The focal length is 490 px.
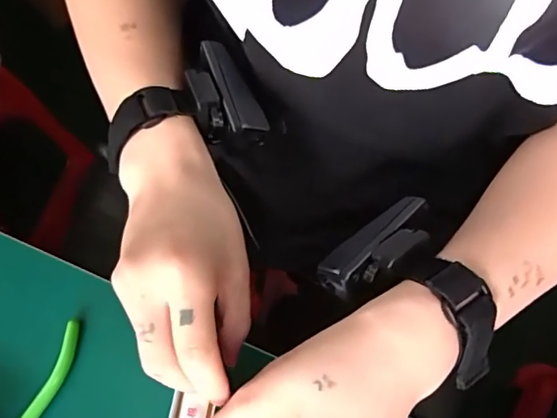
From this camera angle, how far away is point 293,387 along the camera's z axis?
219mm

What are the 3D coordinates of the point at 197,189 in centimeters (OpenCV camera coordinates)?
(-4.6, -0.9, 27.7)

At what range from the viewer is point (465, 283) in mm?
238

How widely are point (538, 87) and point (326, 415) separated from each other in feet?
0.742

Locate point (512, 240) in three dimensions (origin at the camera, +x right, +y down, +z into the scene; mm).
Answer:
(120, 18, 256)

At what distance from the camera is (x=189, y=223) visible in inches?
9.86

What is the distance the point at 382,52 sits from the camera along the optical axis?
0.979 feet

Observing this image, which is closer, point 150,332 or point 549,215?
point 150,332

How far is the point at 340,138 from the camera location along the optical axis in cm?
35.3

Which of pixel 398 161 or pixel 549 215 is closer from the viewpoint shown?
pixel 549 215

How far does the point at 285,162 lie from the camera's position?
39.0cm

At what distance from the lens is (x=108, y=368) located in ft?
1.025

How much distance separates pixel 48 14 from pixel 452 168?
1356 millimetres

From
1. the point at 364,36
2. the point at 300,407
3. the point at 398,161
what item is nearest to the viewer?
the point at 300,407

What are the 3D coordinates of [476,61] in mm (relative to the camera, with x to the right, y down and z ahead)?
(109, -79, 290)

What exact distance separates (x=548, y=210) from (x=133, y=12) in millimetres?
284

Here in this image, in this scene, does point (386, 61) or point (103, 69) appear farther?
point (103, 69)

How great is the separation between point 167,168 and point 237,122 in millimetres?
53

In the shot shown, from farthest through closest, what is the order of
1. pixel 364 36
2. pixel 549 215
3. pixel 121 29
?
1. pixel 121 29
2. pixel 364 36
3. pixel 549 215

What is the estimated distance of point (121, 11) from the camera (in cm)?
34.3

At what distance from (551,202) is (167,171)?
0.214 m

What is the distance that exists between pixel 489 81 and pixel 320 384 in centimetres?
23.6

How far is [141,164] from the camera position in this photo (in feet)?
0.988
